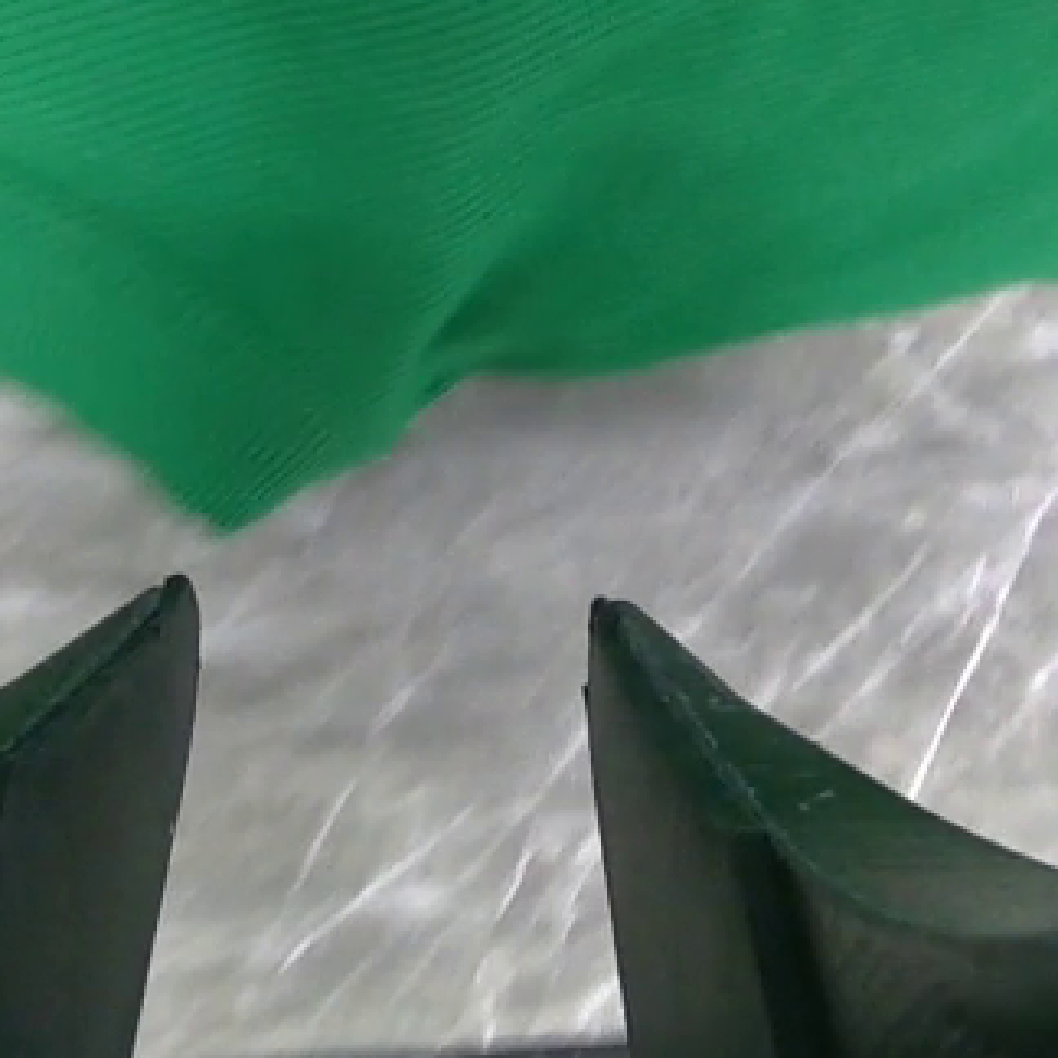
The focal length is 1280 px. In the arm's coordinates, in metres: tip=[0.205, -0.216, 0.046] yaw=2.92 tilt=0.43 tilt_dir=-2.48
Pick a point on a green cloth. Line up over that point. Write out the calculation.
Green cloth: pixel (259, 60)
Where the gripper would land: (326, 458)
Gap right in the picture: about -0.006 m
Gap up in the picture: about 0.057 m
Picture right, in the arm's axes = (cos(yaw), sin(yaw)) = (cos(2.92), sin(2.92)) = (-0.976, 0.220)
Picture up, in the arm's axes = (-sin(yaw), cos(yaw)) = (-0.220, -0.976)
Move = gap right * picture right + gap up * picture up = -0.006 * (-0.976, 0.220) + 0.057 * (-0.220, -0.976) = (-0.007, -0.057) m
Goal = tip + move = (0.205, -0.216) + (-0.007, -0.057) = (0.198, -0.273) m
Distance to move = sqrt((-0.007)^2 + (-0.057)^2) = 0.057 m
Lined up before the move (within 0.02 m)? 0.057 >= 0.02, so no
